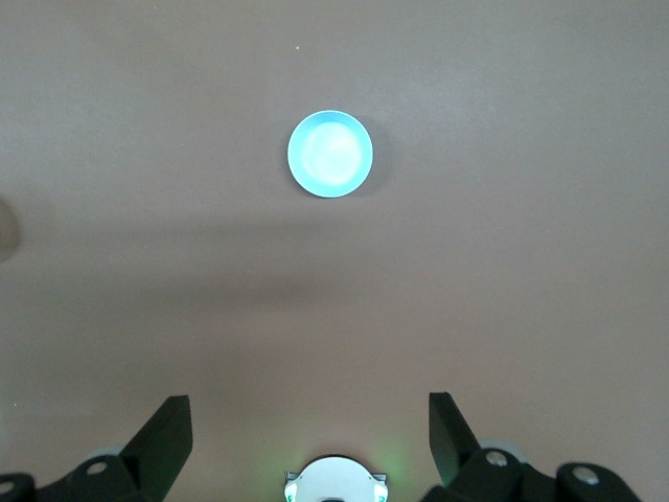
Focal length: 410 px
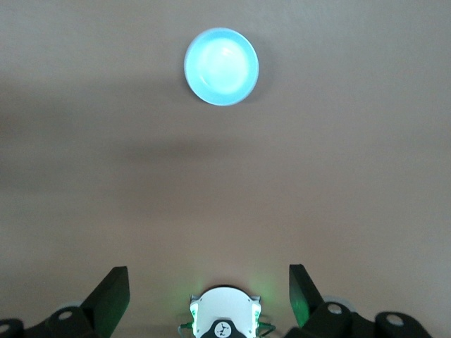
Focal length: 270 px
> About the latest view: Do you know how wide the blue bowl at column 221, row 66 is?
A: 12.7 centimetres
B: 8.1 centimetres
A
